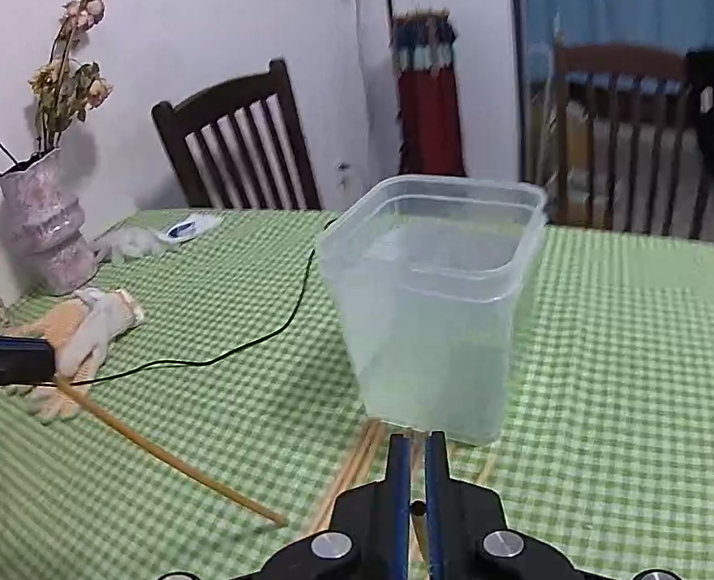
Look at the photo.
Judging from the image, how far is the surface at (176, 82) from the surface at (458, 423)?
around 108.1 cm
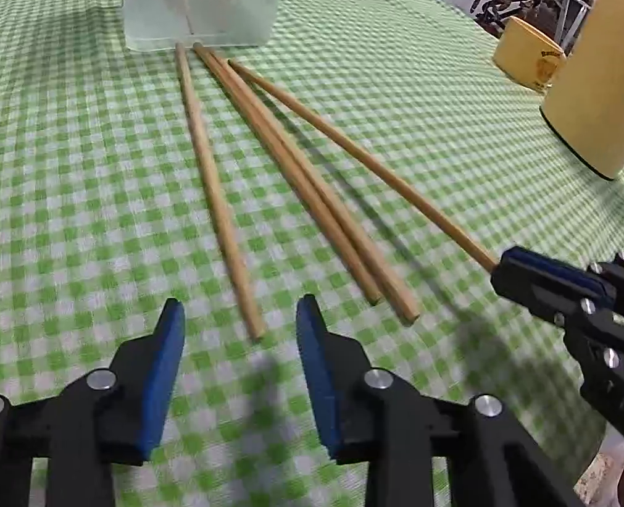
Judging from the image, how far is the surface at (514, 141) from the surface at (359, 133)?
around 17.9 cm
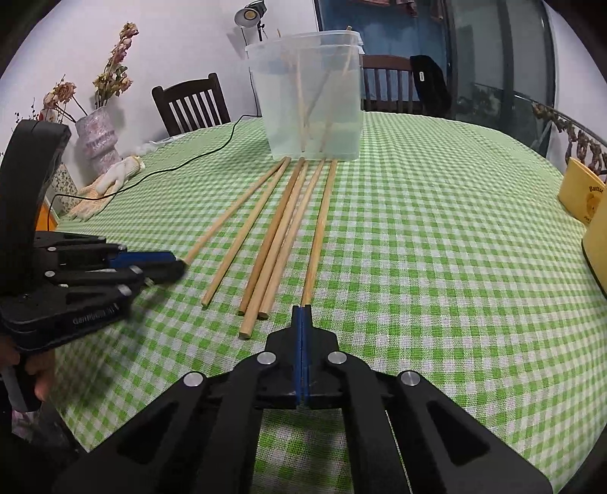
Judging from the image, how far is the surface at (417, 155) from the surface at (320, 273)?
around 25.7 cm
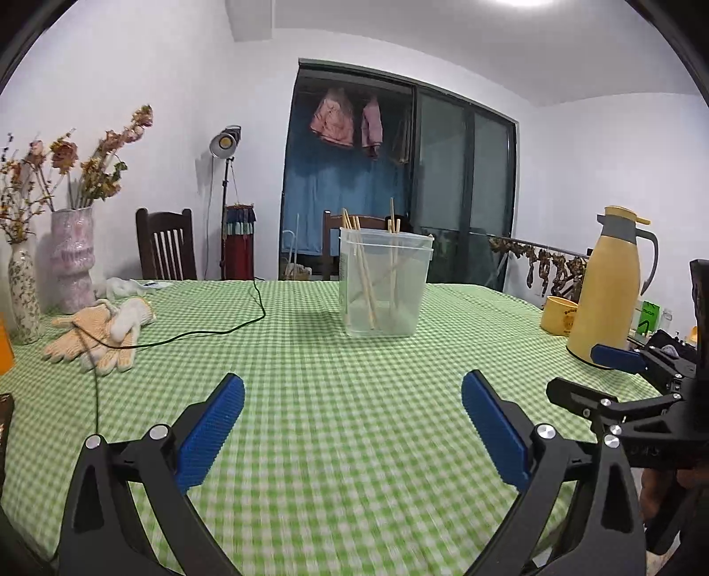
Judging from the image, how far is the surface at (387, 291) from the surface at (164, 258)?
around 83.0 cm
